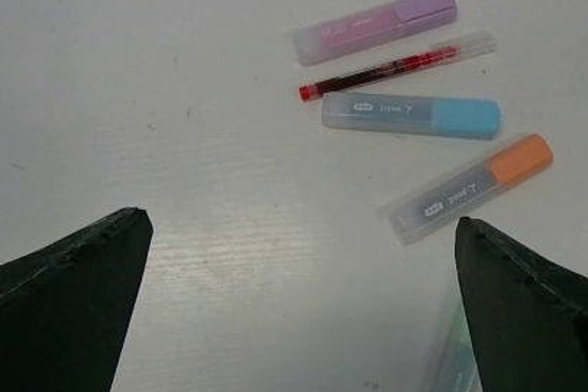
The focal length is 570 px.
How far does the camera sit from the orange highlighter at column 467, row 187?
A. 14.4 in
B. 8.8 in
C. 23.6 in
A

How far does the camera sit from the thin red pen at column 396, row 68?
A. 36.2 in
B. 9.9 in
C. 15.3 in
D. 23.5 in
C

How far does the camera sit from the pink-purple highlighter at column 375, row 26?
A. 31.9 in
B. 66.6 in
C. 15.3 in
C

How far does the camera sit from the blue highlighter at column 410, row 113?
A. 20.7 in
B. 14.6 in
B

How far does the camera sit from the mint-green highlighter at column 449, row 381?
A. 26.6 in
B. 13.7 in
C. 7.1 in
B

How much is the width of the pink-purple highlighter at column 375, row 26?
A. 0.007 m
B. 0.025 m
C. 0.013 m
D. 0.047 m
B

